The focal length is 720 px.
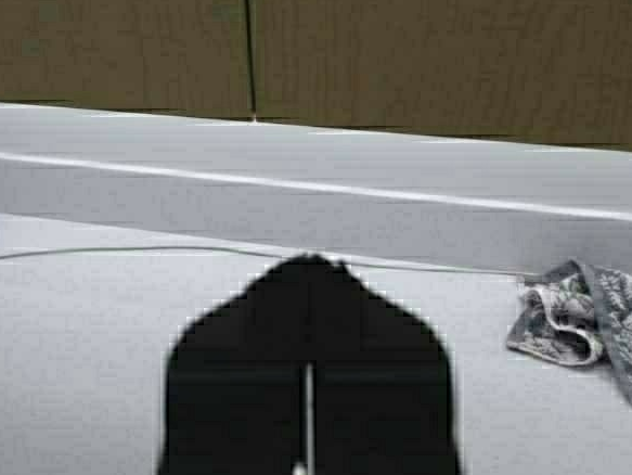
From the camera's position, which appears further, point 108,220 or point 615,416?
point 108,220

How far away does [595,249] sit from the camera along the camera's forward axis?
2.856ft

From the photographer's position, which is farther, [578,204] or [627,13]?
[578,204]

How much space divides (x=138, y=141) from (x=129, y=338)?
278 mm

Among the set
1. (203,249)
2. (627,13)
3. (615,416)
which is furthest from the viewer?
(203,249)

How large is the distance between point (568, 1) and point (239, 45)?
22.2cm

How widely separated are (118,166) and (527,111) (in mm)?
630

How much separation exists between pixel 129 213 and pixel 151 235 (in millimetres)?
43

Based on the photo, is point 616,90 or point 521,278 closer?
point 616,90

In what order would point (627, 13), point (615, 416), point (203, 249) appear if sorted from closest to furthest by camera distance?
1. point (627, 13)
2. point (615, 416)
3. point (203, 249)

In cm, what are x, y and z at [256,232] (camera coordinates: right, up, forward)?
(-8.0, 0.7, 96.6)

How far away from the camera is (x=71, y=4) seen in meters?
0.535

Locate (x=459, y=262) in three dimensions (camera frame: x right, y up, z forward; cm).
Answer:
(18.2, -3.2, 92.1)

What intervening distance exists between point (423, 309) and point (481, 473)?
0.810 feet

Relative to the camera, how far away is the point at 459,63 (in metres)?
0.490

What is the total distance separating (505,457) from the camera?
2.157 ft

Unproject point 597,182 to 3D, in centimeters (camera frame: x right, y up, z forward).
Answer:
(32.9, 6.4, 84.5)

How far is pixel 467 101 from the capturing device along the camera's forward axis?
0.501 meters

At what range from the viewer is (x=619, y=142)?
491 millimetres

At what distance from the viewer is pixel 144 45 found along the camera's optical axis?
1.755 feet

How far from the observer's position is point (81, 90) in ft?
1.862

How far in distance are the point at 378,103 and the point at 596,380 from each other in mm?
415

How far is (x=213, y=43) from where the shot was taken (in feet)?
1.713
